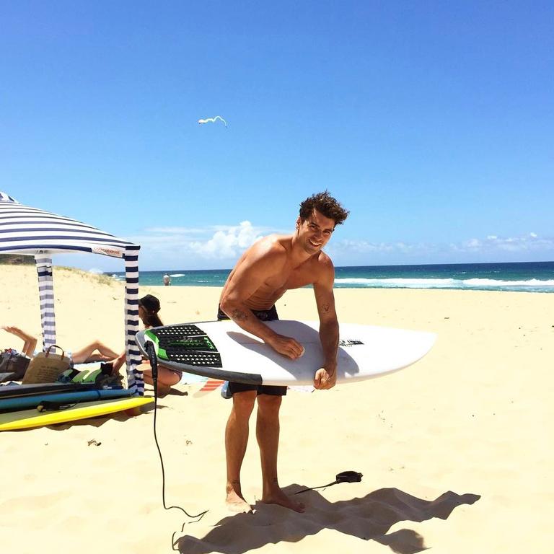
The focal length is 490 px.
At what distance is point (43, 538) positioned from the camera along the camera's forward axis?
2424mm

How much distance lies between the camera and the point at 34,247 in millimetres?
4812

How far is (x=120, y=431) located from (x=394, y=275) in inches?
2389

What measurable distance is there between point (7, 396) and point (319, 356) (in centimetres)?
339

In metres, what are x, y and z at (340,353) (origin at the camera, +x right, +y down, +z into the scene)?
(0.41, 0.49, 3.19)

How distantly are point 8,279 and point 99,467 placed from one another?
1788 centimetres

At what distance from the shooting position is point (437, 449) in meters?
3.76

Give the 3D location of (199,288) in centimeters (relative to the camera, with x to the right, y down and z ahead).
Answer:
(-433, 62, 2752)

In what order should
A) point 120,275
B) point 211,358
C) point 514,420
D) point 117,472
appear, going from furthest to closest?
point 120,275
point 514,420
point 117,472
point 211,358

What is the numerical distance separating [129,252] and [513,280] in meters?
41.0

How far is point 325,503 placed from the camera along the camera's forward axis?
2.96m

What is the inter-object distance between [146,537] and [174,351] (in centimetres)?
93

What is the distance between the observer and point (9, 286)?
17484 mm

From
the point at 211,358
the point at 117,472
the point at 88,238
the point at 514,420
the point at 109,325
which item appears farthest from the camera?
the point at 109,325

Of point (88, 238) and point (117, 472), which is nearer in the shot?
point (117, 472)

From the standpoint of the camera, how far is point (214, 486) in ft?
10.2

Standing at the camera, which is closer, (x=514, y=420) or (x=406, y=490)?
(x=406, y=490)

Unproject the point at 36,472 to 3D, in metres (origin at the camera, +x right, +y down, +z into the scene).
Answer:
(-1.57, 1.28, 3.23)

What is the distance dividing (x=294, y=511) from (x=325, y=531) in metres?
0.36

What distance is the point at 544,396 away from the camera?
16.0ft

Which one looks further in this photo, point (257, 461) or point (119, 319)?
point (119, 319)

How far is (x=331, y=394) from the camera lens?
5.29 meters

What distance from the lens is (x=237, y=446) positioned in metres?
2.83
